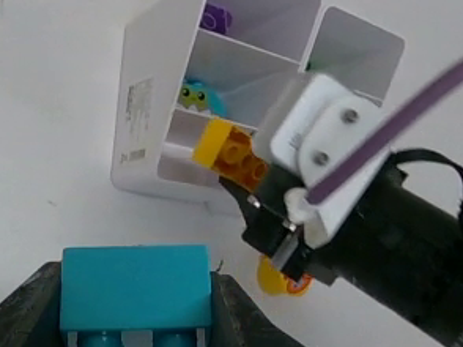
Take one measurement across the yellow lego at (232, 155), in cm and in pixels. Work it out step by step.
Physical size ≈ 3.2 cm
Opposite edges: (222, 176), (245, 131)
Apparent size = √((245 − 222)² + (176 − 131)²) = 51 px
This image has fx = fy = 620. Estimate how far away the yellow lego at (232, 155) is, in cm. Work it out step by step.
Depth = focal length × physical size / apparent size = 620 × 3.2 / 51 = 38.9 cm
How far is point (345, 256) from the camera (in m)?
0.307
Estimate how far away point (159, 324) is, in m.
0.127
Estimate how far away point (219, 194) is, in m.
0.487
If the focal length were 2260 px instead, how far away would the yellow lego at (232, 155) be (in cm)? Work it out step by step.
Depth = focal length × physical size / apparent size = 2260 × 3.2 / 51 = 141.8 cm
